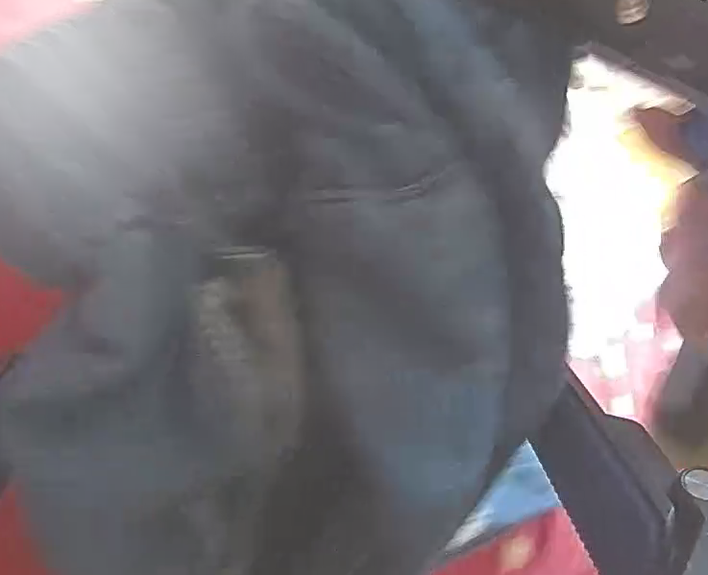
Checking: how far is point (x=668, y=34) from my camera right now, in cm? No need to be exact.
Roughly 9 cm

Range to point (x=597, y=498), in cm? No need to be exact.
Roughly 9 cm

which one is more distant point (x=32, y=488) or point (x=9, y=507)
Point (x=9, y=507)

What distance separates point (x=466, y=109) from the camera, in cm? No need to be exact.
Roughly 9 cm

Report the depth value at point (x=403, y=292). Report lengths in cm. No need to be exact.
Roughly 9 cm

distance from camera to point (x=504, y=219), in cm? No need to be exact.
Roughly 9 cm

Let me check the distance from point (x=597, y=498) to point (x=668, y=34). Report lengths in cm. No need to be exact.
Roughly 8 cm

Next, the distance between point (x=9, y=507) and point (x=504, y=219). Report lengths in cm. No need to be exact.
Roughly 12 cm

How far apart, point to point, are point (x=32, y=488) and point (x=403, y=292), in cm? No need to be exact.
Roughly 7 cm

